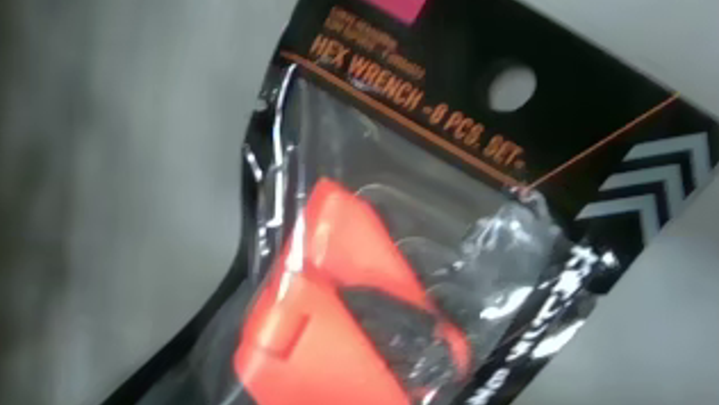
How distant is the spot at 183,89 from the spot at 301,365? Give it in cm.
6.1 centimetres
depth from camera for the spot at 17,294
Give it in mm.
162 millimetres
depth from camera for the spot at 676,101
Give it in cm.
13.6 centimetres
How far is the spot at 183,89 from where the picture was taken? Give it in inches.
6.0 inches
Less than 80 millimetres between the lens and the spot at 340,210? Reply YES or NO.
NO
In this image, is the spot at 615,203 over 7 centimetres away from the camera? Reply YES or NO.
YES
